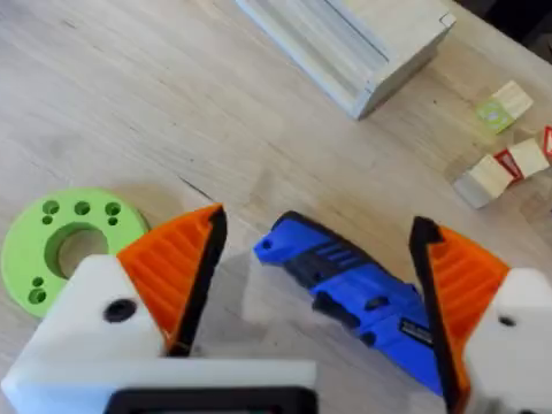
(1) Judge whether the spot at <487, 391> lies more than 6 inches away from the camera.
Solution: No.
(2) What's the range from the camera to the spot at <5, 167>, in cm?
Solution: 31.7
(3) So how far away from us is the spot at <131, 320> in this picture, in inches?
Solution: 6.0
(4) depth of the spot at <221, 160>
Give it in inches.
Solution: 13.3
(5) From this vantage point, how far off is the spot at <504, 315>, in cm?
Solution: 15.1
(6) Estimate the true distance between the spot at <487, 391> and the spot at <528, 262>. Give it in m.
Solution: 0.269
